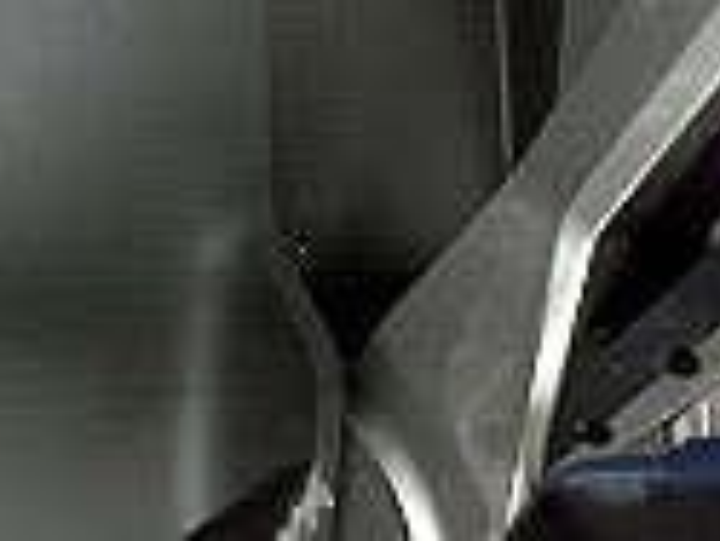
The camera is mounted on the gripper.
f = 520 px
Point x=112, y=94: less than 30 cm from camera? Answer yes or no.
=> Yes.
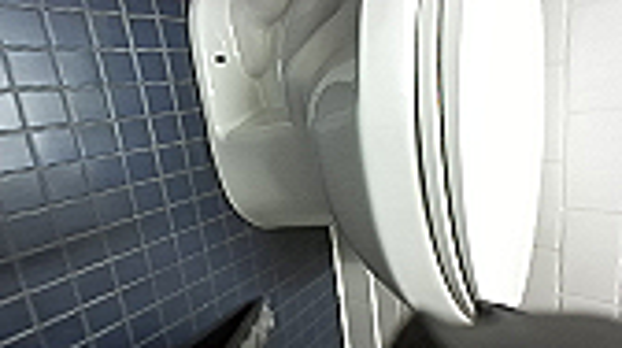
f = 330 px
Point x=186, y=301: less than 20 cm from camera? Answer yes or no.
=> No.
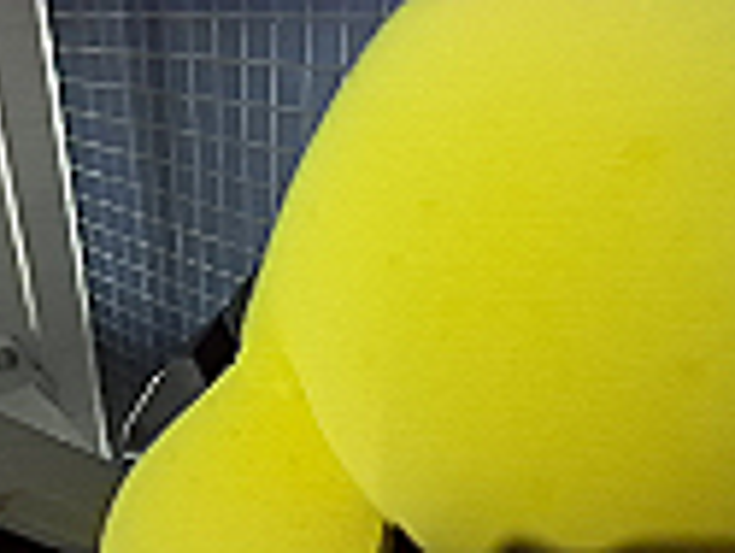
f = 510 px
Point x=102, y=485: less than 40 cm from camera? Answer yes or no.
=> Yes.
